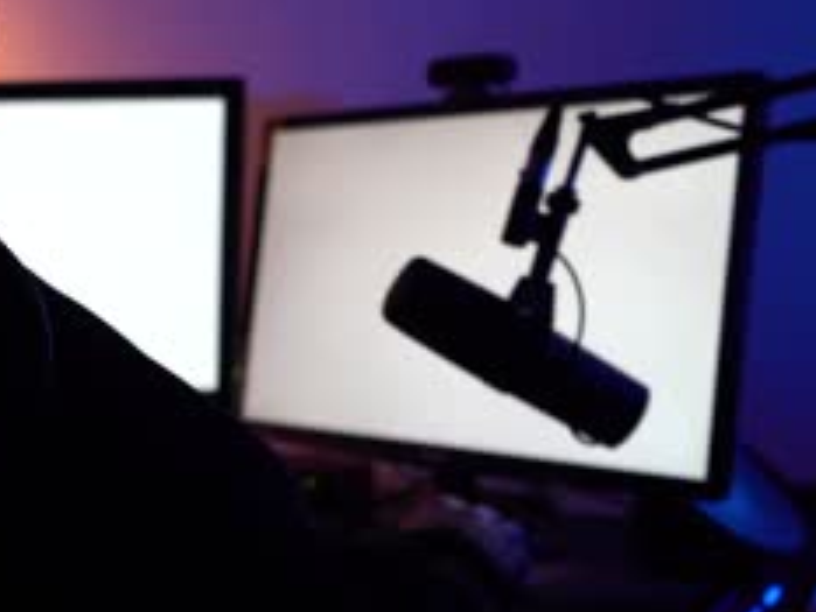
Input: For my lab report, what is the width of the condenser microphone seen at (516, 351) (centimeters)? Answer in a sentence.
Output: The breadth of the condenser microphone seen at (516, 351) is about 5.5 centimeters.
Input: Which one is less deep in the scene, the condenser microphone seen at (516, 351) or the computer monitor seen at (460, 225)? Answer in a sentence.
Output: From the camera's viewpoint, the closer of the condenser microphone seen at (516, 351) and the computer monitor seen at (460, 225) is the condenser microphone.
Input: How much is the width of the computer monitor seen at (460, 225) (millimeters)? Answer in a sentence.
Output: The span of the computer monitor seen at (460, 225) from edge to edge is 449 millimeters.
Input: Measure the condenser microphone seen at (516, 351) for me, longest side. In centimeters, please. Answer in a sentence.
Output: The span of the condenser microphone seen at (516, 351) along its longest direction is 20.1 centimeters.
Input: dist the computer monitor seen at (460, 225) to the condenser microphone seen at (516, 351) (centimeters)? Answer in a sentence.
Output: The actual distance between the computer monitor seen at (460, 225) and the condenser microphone seen at (516, 351) is close to 39.8 centimeters.
